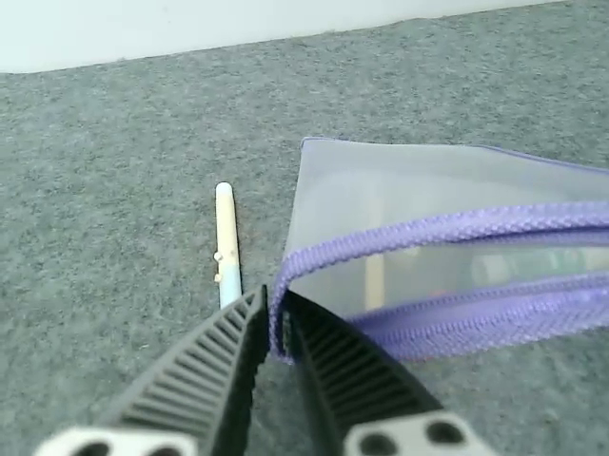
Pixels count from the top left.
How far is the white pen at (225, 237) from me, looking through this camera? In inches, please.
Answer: Roughly 10.2 inches.
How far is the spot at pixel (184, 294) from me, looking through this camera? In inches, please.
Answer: Roughly 9.6 inches.
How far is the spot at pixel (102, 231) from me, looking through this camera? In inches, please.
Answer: Roughly 10.6 inches.
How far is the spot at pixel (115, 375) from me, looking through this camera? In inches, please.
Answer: Roughly 8.3 inches.
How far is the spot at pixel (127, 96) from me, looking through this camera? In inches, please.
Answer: Roughly 14.5 inches.
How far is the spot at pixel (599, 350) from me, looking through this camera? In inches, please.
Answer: Roughly 9.0 inches.
